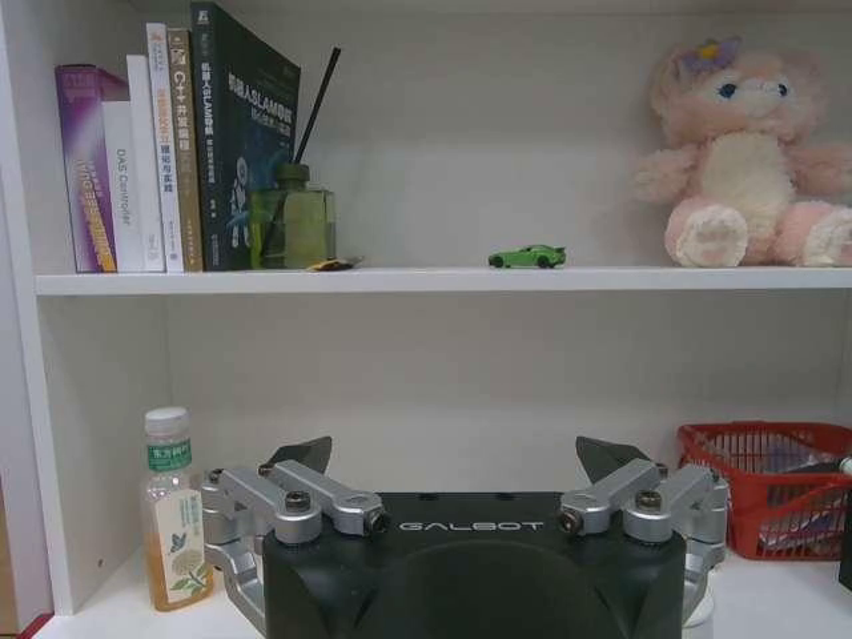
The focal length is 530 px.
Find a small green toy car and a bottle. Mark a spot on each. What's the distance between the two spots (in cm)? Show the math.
Small green toy car: at (542, 256), depth ≈ 53.8 cm
Bottle: at (179, 573), depth ≈ 53.0 cm
Difference across the image ≈ 49.3 cm
Depth difference = 53.8 - 53.0 = 0.8 cm
Total distance = √(difference across the image² + depth difference²) = √(49.3² + 0.8²) = 49.3 cm
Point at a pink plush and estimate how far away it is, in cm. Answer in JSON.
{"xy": [738, 112], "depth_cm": 58.6}
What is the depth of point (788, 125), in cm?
58.8
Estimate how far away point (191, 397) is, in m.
0.74
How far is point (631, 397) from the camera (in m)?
0.75
